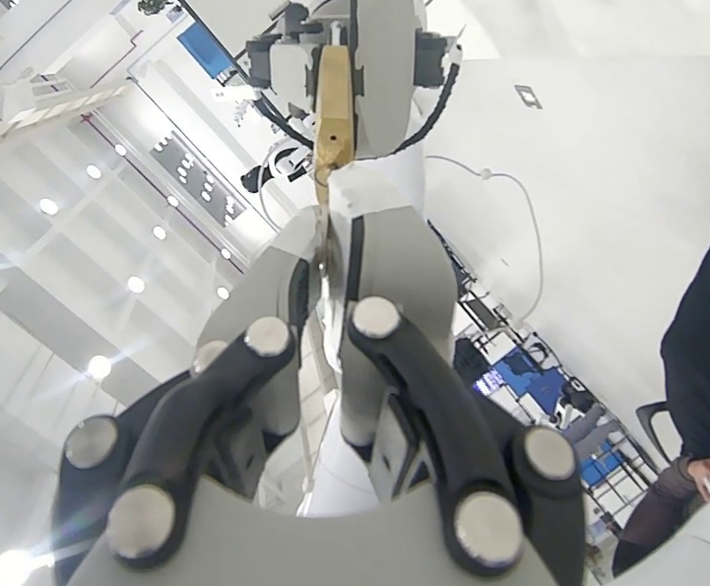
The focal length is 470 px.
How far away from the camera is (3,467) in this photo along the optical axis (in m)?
3.359

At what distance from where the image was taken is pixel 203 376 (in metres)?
0.083

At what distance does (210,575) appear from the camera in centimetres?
6.2

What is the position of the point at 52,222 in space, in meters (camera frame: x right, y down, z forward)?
(-3.043, -0.693, 4.419)

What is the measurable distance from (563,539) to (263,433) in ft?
0.163

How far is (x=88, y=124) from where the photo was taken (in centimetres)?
566.9

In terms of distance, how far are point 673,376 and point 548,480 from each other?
1.388 m

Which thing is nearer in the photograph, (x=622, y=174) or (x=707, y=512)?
(x=707, y=512)

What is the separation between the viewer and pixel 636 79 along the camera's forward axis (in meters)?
1.397

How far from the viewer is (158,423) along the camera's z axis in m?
0.075

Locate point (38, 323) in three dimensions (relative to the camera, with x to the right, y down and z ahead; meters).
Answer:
(-2.796, 0.298, 4.005)

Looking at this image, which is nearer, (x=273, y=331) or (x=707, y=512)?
(x=273, y=331)

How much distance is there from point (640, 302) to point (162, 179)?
17.938 feet

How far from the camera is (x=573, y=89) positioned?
173.2cm

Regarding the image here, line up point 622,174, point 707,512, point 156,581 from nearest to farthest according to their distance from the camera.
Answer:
point 156,581 → point 707,512 → point 622,174

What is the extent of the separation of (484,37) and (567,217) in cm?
246.6

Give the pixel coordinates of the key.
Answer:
[320, 193]

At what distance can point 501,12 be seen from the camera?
374 millimetres
